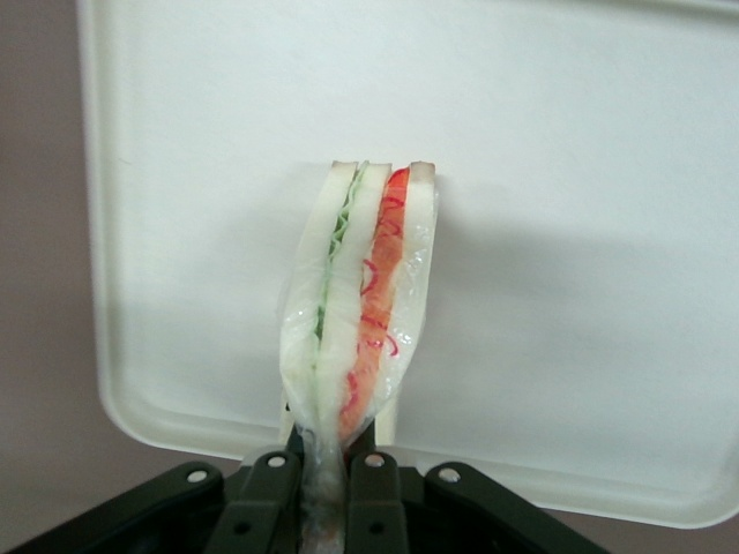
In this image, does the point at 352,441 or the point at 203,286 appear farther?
the point at 203,286

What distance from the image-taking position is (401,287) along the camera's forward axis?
0.473ft

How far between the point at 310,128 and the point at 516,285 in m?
0.13

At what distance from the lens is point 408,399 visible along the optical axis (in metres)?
0.26

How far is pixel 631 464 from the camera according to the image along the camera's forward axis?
0.26 meters

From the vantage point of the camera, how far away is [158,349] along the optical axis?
0.26m

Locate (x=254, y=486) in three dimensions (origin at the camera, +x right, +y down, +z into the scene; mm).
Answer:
(-28, 48, 106)

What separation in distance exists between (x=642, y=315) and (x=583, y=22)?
146 mm

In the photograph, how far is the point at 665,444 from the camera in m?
0.26

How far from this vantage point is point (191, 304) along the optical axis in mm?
247

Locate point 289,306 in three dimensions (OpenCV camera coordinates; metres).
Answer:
(-0.027, 0.008, 0.145)

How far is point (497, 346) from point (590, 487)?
11.3 cm

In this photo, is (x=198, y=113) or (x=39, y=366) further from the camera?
(x=39, y=366)

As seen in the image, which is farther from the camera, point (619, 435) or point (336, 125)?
point (619, 435)

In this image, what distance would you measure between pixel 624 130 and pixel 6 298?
1.110ft

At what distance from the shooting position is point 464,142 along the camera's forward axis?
0.695 feet

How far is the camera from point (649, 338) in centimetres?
23.8
